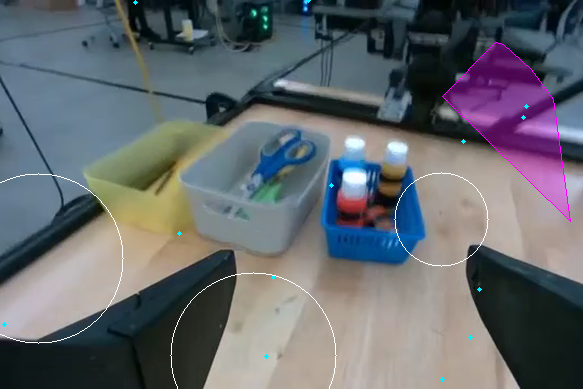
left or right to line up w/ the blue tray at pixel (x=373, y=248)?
right
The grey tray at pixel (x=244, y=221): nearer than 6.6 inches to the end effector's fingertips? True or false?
false
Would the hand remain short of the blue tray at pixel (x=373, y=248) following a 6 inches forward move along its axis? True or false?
true
